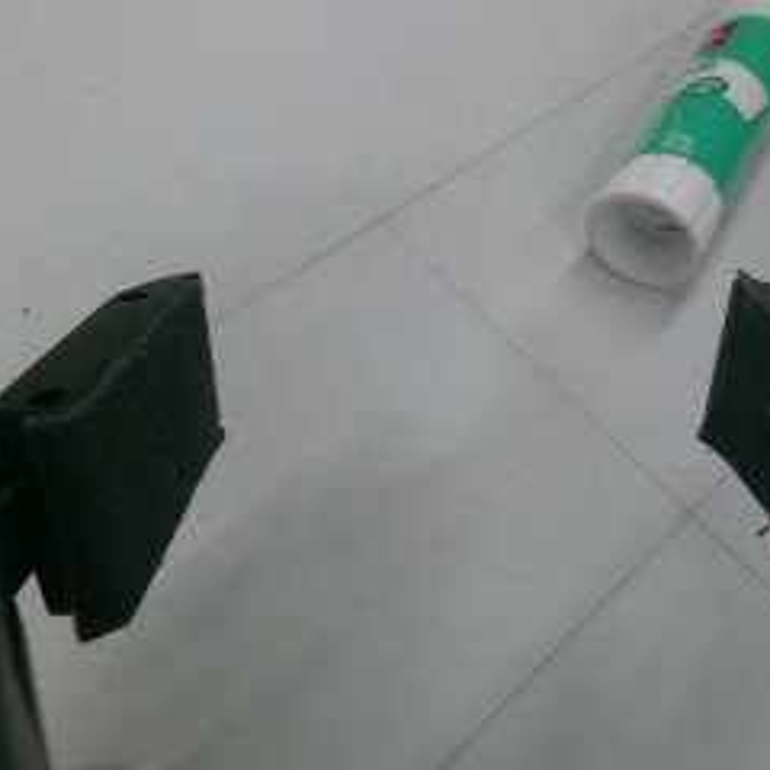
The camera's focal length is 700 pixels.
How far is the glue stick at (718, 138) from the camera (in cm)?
14.8
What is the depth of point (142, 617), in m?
0.120
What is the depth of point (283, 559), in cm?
12.6
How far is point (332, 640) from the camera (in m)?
0.120
